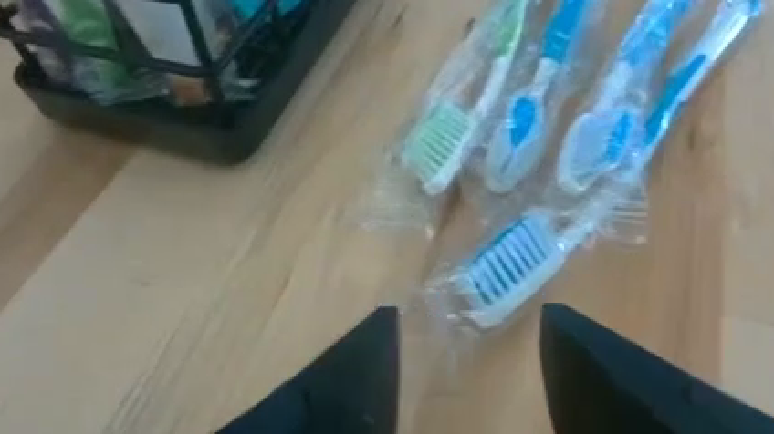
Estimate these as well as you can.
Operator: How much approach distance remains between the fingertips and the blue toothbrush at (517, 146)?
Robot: ~6.7 cm.
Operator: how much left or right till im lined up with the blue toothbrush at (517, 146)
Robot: 1.7 cm right.
